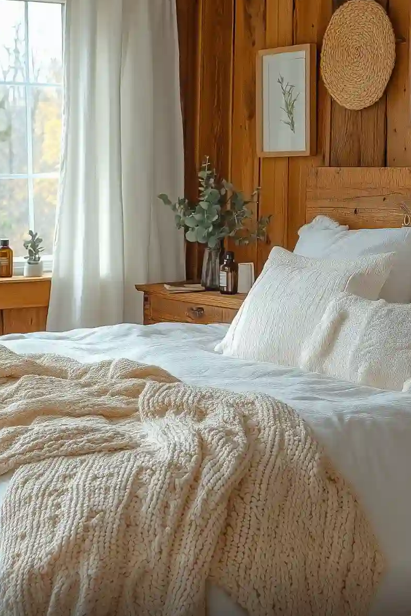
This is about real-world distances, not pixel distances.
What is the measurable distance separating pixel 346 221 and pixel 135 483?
2353mm

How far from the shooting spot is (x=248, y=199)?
191 inches

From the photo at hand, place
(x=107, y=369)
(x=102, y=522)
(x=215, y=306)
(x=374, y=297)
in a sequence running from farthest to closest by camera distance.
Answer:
(x=215, y=306) > (x=374, y=297) > (x=107, y=369) > (x=102, y=522)

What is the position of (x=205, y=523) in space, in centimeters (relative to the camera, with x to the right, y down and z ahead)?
(0, 39, 192)

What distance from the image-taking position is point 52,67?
488cm

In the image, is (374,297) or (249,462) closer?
(249,462)

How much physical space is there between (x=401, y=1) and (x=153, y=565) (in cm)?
279

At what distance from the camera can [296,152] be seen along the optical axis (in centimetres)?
448

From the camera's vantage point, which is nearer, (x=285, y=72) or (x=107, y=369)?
(x=107, y=369)

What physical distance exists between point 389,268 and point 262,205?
1442mm

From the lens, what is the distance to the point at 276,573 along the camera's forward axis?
193 cm

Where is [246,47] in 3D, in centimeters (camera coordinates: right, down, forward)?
(19, -120, 479)

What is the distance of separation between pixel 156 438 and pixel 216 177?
3000 millimetres

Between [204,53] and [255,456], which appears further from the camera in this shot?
[204,53]

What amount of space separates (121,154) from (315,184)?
1.04 meters

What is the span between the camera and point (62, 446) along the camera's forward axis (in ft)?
7.09

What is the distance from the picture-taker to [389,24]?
3.97 m

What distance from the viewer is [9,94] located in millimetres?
4795

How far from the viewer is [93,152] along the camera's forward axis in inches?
189

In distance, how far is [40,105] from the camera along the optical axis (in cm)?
488

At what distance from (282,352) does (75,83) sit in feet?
6.96

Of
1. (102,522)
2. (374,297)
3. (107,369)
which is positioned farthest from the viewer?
(374,297)

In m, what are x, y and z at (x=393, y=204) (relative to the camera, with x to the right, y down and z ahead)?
(0.71, -0.39, 3.92)
